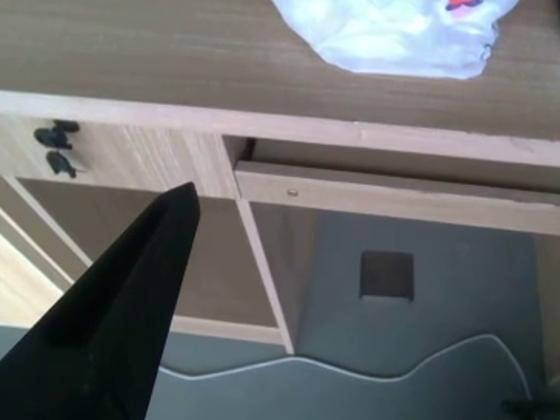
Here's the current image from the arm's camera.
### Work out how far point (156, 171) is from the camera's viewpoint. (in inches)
It's about 20.7 in away.

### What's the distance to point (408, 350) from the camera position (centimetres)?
98.6 cm, roughly.

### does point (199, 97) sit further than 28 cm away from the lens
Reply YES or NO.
YES

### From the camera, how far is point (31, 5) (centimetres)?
Approximately 51.0 cm.

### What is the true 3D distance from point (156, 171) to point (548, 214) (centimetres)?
About 38.8 cm apart.

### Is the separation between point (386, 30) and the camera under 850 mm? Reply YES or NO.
YES

